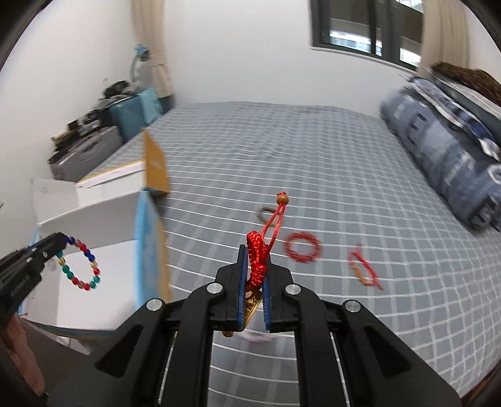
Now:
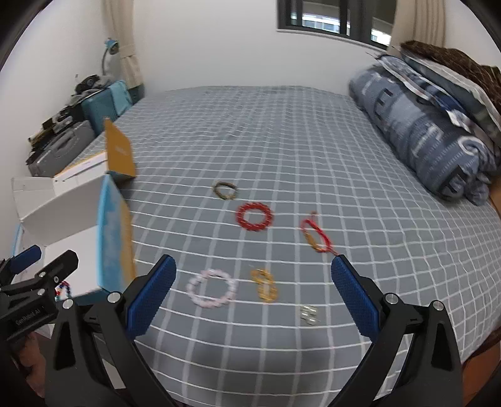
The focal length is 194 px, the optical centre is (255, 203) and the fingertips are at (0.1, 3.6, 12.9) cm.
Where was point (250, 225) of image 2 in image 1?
[298, 257]
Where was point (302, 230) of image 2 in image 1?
[349, 262]
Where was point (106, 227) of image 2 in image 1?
[145, 252]
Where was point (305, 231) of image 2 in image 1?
[353, 263]
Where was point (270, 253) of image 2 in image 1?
[320, 286]
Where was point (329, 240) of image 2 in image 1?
[374, 273]
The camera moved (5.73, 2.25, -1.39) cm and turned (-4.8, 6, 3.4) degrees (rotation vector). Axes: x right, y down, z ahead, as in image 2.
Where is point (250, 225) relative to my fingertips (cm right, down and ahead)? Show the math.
Match in image 1: (298, 257)
Lens distortion: too large to triangulate
Depth by eye ~ 35.9 cm
Right of the camera ~ -1.1 cm
Down from the camera ~ 4.1 cm
From the fingertips = (right, down, depth) - fingertips = (-1.1, 4.1, 35.9) - (0.1, 3.6, 12.9) = (-1.2, 0.5, 23.0) cm
If I closed now, would that point be between the fingertips? no
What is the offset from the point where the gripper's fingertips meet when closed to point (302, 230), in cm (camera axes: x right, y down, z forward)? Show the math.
Match in image 1: (349, 262)
Lens distortion: too large to triangulate
Depth by eye ~ 35.6 cm
Right of the camera = (x - centre x) * depth / focal length = (302 - 255) * 35.6 / 194 = 8.6 cm
Down from the camera = (y - centre y) * depth / focal length = (230 - 203) * 35.6 / 194 = 5.0 cm
From the fingertips = (right, down, depth) - fingertips = (8.6, 5.0, 35.6) - (0.1, 3.6, 12.9) = (8.5, 1.4, 22.7) cm
If I closed now, would that point be between the fingertips? no
